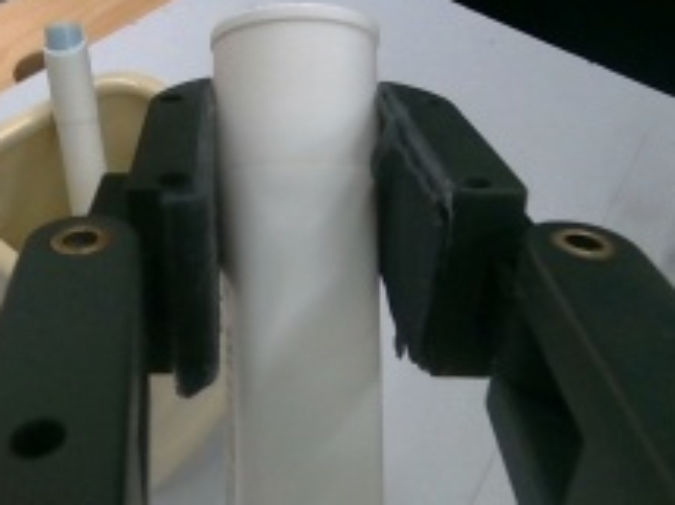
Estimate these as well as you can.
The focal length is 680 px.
So how far away from us is pixel (1, 268) in this picture?
(A) 22.0 cm
(B) 31.9 cm
(C) 15.2 cm
(C) 15.2 cm
does pixel (488, 337) sit closer to the lens than pixel (481, 415) does
(A) Yes
(B) No
(A) Yes
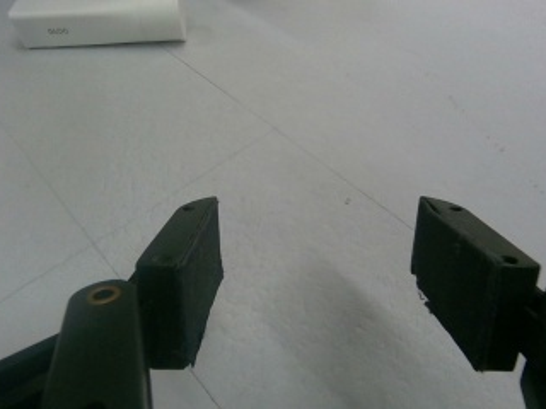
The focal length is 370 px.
So how far away from us is pixel (367, 72) in this picture?
(A) 20.7 cm
(B) 9.7 cm
(C) 14.1 cm
(A) 20.7 cm
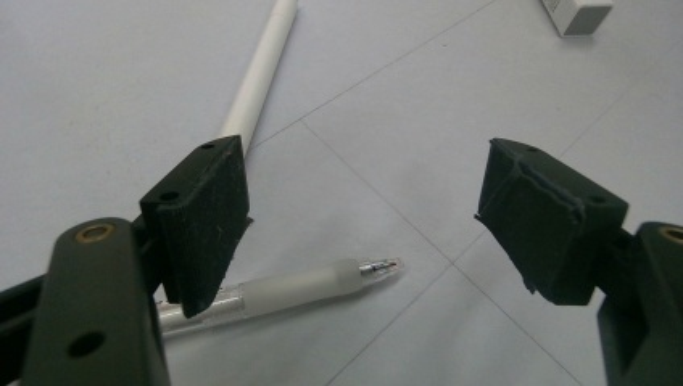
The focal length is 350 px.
So how far away from us is pixel (662, 26) in this picture?
(A) 39.5 cm
(B) 20.1 cm
(C) 153.2 cm
(D) 77.8 cm
(B) 20.1 cm
